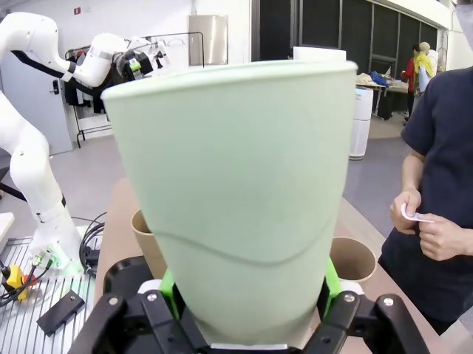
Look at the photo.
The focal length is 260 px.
- Estimate the distance from the camera to the green cup at (236,192).
- 2.5 inches
- Is the green cup at (236,192)'s width bigger than 5 inches?
- no
